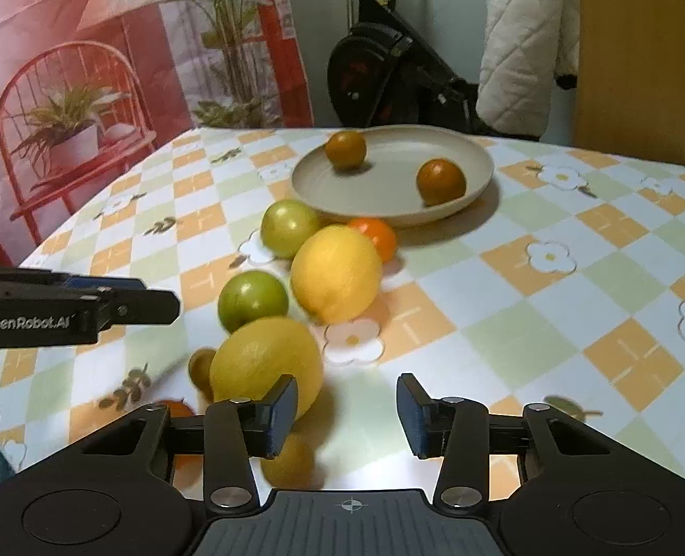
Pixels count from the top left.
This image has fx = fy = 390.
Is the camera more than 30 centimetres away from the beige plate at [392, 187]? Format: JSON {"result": true}
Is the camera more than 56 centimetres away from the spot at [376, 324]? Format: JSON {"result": false}
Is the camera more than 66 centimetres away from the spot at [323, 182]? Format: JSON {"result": false}
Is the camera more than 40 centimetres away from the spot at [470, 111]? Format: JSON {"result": true}
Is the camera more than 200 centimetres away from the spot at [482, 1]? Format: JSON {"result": false}
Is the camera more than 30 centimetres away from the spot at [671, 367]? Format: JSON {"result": false}
